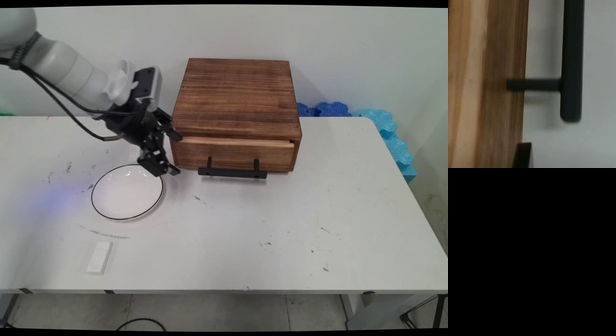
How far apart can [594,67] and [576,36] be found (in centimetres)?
5.7

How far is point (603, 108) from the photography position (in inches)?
13.35

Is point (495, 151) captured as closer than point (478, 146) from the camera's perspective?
No

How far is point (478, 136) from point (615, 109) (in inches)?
5.66

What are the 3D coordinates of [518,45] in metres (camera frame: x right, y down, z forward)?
(-0.011, -0.031, 0.340)

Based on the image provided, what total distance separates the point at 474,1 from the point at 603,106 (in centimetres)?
14.6

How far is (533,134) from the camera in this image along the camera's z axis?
13.62 inches

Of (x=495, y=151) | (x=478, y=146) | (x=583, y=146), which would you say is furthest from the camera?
(x=583, y=146)

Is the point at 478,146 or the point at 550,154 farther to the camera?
the point at 550,154

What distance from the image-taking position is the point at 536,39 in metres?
0.369

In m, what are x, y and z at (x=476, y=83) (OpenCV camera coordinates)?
(-0.031, 0.000, 0.236)

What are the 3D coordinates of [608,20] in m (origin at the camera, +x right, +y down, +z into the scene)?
(0.066, -0.055, 0.359)

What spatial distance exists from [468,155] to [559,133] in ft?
0.422

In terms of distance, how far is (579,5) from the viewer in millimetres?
309

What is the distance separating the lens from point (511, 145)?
30.9 centimetres

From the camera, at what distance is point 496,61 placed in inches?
10.75

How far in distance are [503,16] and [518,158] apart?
155 mm

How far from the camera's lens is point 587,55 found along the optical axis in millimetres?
355

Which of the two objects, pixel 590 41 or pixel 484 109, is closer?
pixel 484 109

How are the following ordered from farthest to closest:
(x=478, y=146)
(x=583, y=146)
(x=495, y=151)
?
(x=583, y=146) → (x=495, y=151) → (x=478, y=146)

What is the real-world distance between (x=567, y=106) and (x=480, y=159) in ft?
0.238

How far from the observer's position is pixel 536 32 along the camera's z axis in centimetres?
37.1

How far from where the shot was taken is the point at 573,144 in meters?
0.337
